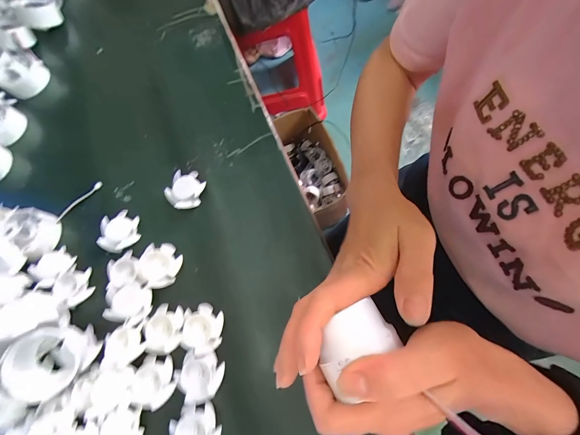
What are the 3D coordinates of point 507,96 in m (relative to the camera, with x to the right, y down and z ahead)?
(0.153, -0.085, 0.198)

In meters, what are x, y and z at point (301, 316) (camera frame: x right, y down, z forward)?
(0.007, 0.062, 0.175)

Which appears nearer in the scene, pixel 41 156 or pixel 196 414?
pixel 196 414

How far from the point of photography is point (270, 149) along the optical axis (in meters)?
0.320

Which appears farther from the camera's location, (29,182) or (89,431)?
(29,182)

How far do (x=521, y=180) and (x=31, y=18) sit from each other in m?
0.629

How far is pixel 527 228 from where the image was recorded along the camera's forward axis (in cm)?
20.7

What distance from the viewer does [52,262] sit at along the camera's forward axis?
302 mm

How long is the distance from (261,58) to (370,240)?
1315 mm

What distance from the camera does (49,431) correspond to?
0.240 metres

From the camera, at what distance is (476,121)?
22.5cm

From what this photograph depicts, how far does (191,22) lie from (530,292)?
0.499 metres

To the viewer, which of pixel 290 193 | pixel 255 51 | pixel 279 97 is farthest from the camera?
pixel 255 51

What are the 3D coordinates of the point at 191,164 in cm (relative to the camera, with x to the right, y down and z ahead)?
(-11.4, -6.1, 32.3)

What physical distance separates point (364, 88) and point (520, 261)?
231 mm

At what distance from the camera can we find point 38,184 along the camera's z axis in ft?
1.263

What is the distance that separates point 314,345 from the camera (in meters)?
0.163

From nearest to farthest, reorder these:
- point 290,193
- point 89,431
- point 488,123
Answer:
1. point 488,123
2. point 89,431
3. point 290,193

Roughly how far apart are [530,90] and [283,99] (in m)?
0.945

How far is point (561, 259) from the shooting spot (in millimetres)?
187

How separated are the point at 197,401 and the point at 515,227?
0.296 meters

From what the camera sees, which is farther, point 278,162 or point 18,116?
point 18,116

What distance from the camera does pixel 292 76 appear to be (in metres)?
1.354
